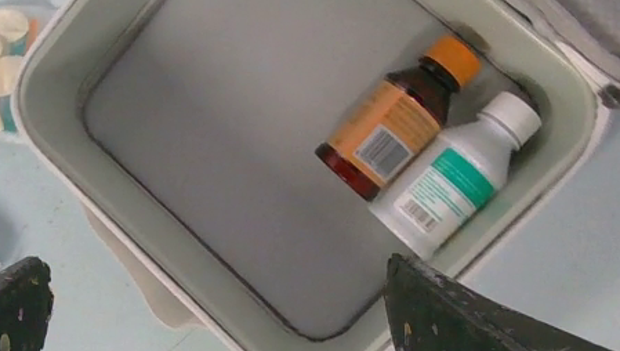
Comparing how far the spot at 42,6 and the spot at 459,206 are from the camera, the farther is the spot at 42,6.
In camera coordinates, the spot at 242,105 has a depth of 383mm.
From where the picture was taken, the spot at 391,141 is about 339mm away.
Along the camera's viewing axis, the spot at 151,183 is 388mm out.
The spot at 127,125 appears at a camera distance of 387mm.
